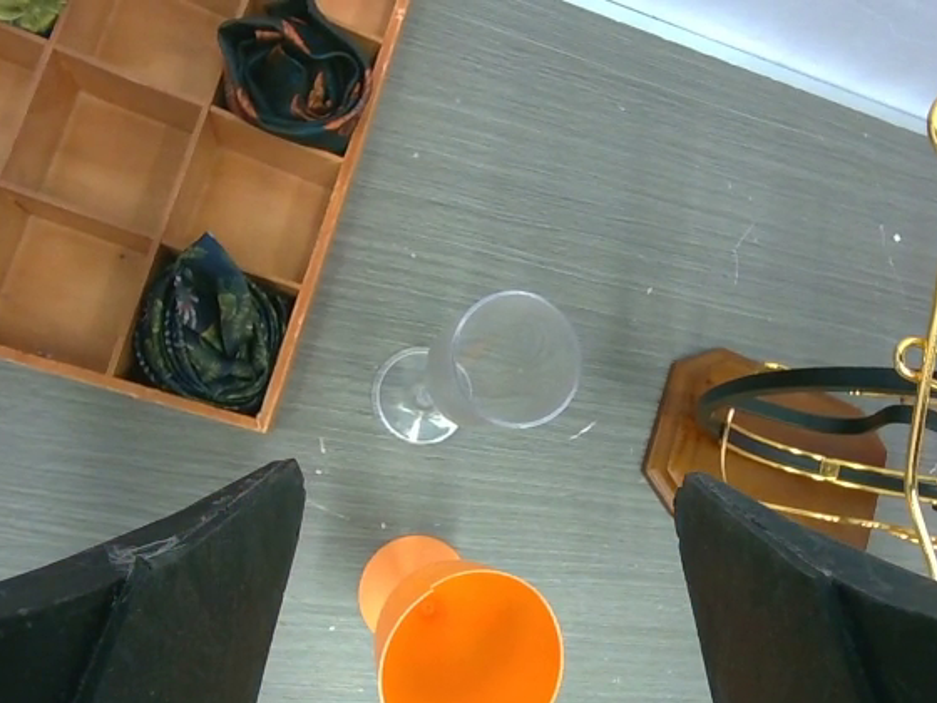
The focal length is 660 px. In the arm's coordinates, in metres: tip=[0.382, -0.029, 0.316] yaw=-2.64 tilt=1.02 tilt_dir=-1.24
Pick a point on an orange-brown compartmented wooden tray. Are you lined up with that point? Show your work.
Orange-brown compartmented wooden tray: at (107, 151)
Going straight down, the gripper lands at: (365, 478)
Error right in the image ≈ -0.167 m
Error up in the image ≈ 0.200 m
Image right, in the arm's axes = (cos(yaw), sin(yaw)) = (cos(-2.64), sin(-2.64)) = (-0.877, -0.481)
Image up, in the arm's axes = (-sin(yaw), cos(yaw)) = (0.481, -0.877)
Move = error right × image right + error up × image up = -0.167 × (-0.877, -0.481) + 0.200 × (0.481, -0.877) = (0.243, -0.095) m
Goal = tip + move = (0.382, -0.029) + (0.243, -0.095) = (0.625, -0.124) m
Distance to move = √(0.243² + (-0.095)²) = 0.261 m
Lined up (within 0.02 m)? 0.261 ≥ 0.02, so no
